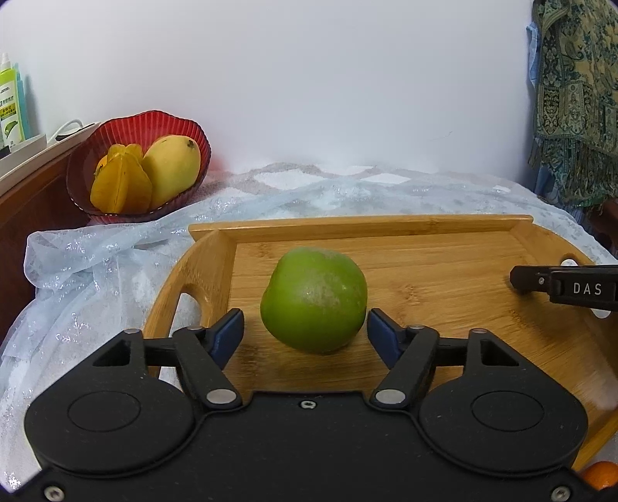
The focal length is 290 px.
[request] The wooden tray at pixel (438, 272) sits toward which compass direction, west or east, if this photo was taken with the camera level and looking south?
1) west
2) east
[reply] 1) west
[request] Would a gripper entering from the right border of the photo reach the wooden tray at pixel (438, 272) sooner than one entering from the left border?
1) yes
2) no
[reply] 1) yes
